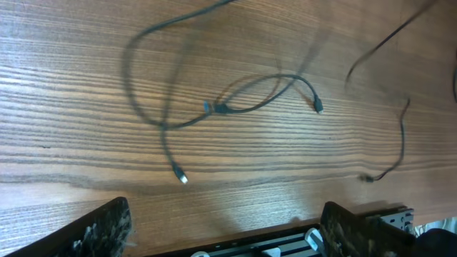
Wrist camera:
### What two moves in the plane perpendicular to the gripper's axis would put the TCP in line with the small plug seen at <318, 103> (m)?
You'd move 0.155 m to the right and 0.064 m down.

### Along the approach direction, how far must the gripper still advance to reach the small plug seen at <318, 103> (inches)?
Approximately 12.3 in.

